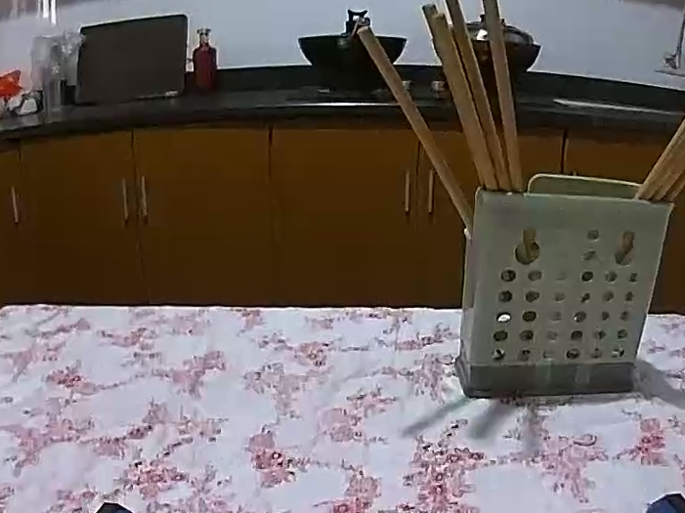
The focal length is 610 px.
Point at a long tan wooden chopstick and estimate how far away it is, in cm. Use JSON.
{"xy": [505, 113], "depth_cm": 31.5}
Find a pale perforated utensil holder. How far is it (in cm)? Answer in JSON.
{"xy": [560, 259], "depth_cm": 37.6}
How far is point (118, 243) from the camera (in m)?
1.555
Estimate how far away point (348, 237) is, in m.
1.578
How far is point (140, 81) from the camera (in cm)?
182.6
